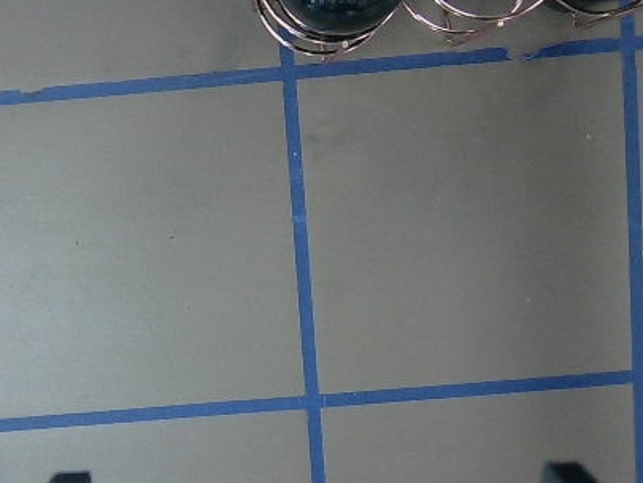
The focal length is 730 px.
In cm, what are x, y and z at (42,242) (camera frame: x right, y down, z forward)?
(-20.2, 0.1, 51.7)

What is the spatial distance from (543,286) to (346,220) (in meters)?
0.15

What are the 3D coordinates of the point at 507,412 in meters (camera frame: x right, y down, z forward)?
(0.135, 0.125, 0.557)

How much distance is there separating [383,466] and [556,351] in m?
0.15

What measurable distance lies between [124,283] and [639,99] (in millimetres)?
388

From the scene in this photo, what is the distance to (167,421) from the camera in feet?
1.78

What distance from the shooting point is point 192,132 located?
513 millimetres

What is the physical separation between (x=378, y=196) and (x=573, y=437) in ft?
0.76

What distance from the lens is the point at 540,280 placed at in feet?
1.78

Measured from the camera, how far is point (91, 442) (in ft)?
1.77

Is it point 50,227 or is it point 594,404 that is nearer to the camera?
point 50,227

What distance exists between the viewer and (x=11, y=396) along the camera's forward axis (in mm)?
532

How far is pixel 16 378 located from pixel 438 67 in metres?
0.38

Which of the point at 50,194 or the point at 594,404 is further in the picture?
the point at 594,404

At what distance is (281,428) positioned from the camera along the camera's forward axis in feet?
1.80

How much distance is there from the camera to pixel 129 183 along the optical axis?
0.52m

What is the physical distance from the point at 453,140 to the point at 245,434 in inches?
10.32

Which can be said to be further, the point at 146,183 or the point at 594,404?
the point at 594,404

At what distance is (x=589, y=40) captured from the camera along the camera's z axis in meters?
0.52

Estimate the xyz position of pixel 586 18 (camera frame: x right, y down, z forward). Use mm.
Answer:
(181, -153, 511)

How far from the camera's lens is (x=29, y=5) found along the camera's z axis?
49.3 centimetres
